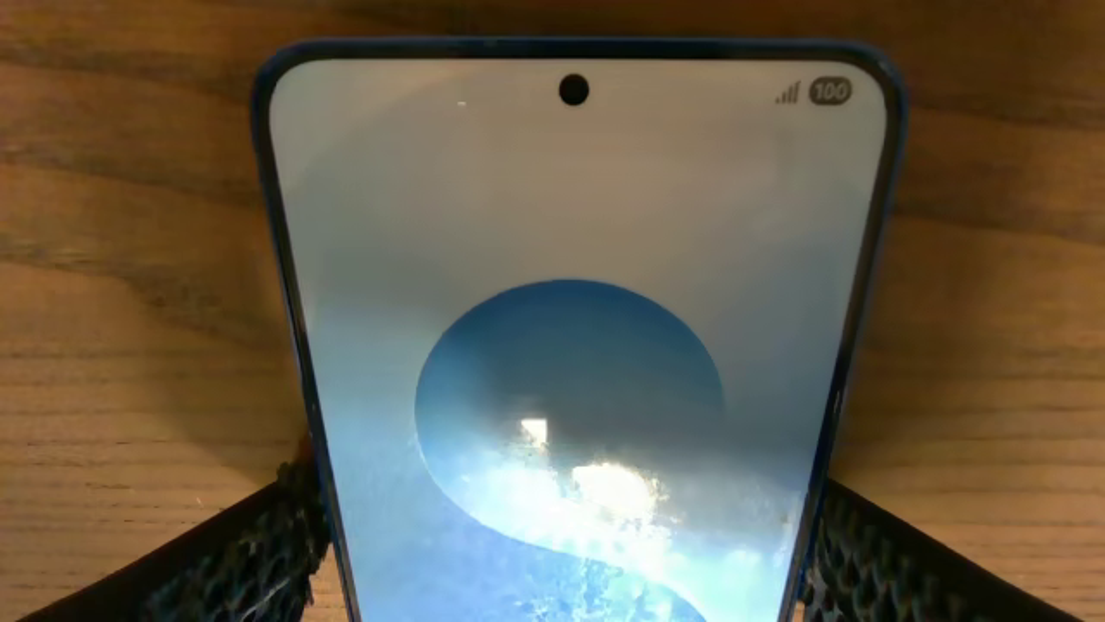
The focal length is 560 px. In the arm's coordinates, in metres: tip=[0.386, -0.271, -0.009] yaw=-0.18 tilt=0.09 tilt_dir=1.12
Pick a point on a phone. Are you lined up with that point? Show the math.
Phone: pixel (570, 348)
Spot straight below the gripper: (550, 510)
Offset right in the image ~ 0.003 m
Offset up in the image ~ 0.035 m
Image right, in the arm's axes = (cos(yaw), sin(yaw)) = (cos(-0.18), sin(-0.18)) = (0.984, -0.179)
Image up, in the arm's axes = (-sin(yaw), cos(yaw)) = (0.179, 0.984)
Move = offset right * image right + offset up * image up = 0.003 * (0.984, -0.179) + 0.035 * (0.179, 0.984) = (0.009, 0.034) m
New position = tip + move = (0.386, -0.271) + (0.009, 0.034) = (0.395, -0.237) m
Length of the move = sqrt(0.009**2 + 0.034**2) = 0.035 m
Lined up (within 0.02 m)? 0.035 >= 0.02, so no
